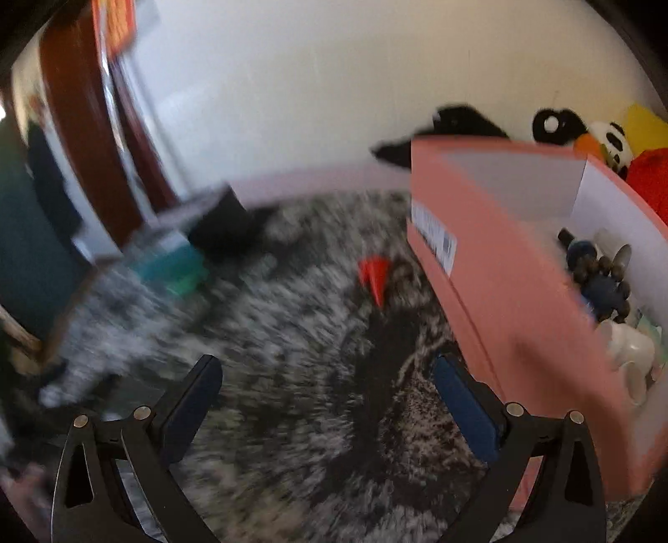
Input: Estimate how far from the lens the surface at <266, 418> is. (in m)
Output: Roughly 0.195 meters
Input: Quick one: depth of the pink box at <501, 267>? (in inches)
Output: Roughly 5.3 inches
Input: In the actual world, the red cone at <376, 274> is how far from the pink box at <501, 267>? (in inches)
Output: Roughly 5.7 inches
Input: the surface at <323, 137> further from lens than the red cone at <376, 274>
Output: Yes
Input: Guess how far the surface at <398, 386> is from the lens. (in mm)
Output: Roughly 197 millimeters
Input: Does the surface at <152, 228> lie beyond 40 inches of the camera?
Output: No
